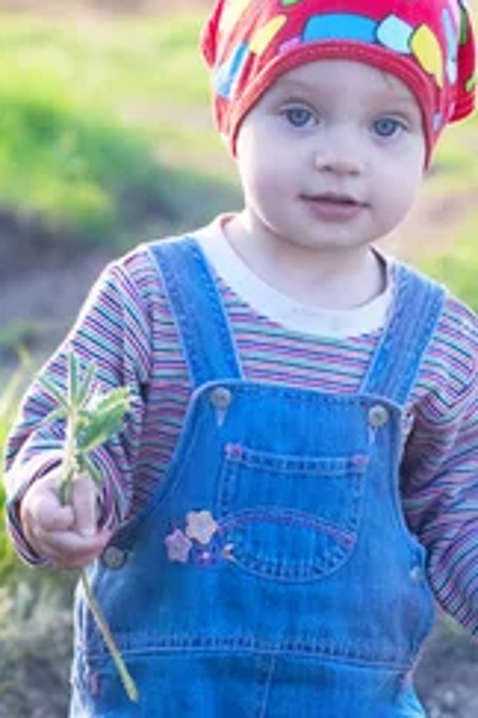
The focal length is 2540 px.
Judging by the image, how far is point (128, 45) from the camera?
64.9 feet

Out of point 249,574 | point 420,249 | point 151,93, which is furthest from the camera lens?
point 151,93

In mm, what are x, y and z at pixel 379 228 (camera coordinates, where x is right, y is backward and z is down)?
(154, -2792, -142)

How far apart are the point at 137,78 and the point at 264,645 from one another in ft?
49.4

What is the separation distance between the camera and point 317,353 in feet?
9.15

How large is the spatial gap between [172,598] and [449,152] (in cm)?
1152

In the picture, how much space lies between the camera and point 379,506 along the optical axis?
2796 millimetres

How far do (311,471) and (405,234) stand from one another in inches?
309

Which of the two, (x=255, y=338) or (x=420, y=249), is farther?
(x=420, y=249)

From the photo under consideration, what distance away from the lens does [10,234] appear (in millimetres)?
10135

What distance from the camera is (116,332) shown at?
9.15 ft

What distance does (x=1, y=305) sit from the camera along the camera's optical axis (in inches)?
364

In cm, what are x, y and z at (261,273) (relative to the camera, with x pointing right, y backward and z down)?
(2, -284, -10)

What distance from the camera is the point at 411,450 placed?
9.57 feet

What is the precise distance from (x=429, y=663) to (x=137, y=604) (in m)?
2.21

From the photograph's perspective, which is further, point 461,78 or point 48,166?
point 48,166

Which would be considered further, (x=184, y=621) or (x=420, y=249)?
(x=420, y=249)

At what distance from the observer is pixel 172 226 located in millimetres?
11006

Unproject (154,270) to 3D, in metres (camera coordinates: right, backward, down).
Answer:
(-0.09, -2.84, -0.10)

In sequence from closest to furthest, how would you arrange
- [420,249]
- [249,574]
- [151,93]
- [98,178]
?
[249,574]
[420,249]
[98,178]
[151,93]

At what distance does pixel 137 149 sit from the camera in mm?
11807

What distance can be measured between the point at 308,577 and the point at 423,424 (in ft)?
0.84

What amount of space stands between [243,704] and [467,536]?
34cm
